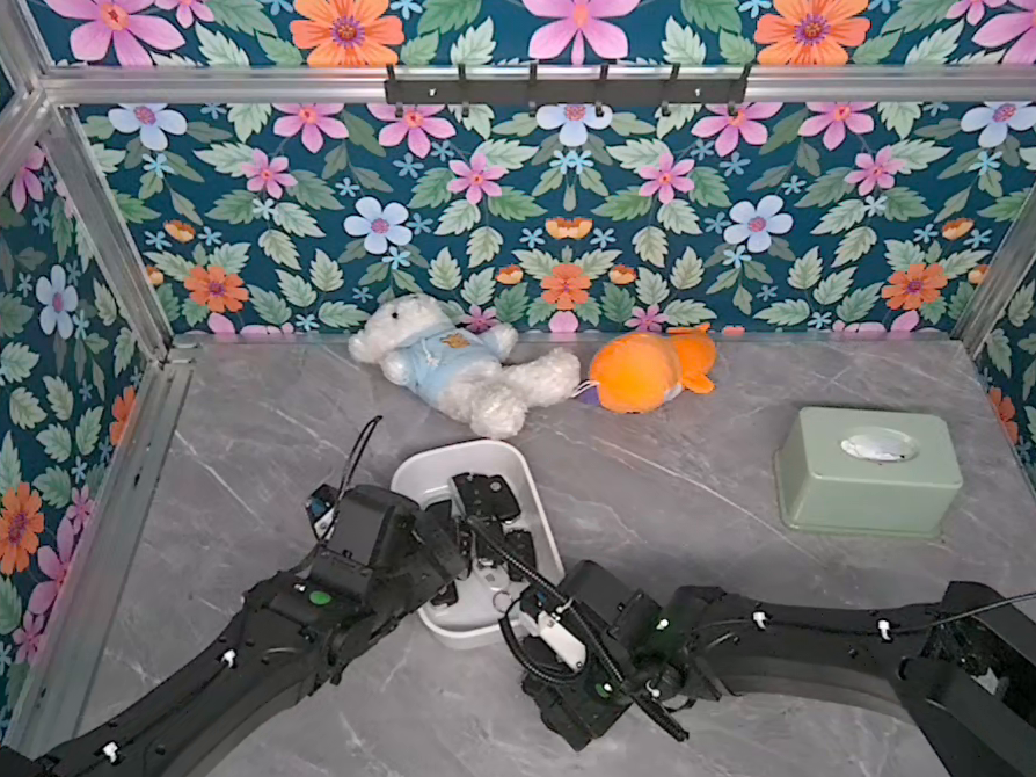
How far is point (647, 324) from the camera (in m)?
1.248
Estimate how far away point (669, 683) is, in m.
0.645
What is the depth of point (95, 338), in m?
1.116
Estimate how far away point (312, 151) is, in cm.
102.7
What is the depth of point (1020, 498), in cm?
105.7
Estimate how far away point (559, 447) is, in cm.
111.5
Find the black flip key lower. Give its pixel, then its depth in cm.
(483, 500), 101.4 cm
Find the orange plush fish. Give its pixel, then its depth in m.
(632, 372), 1.091 m
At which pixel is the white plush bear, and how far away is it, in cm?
(474, 378), 105.3 cm
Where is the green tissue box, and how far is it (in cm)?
(894, 473), 97.1 cm
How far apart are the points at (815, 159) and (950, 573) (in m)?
0.525
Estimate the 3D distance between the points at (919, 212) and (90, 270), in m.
1.079
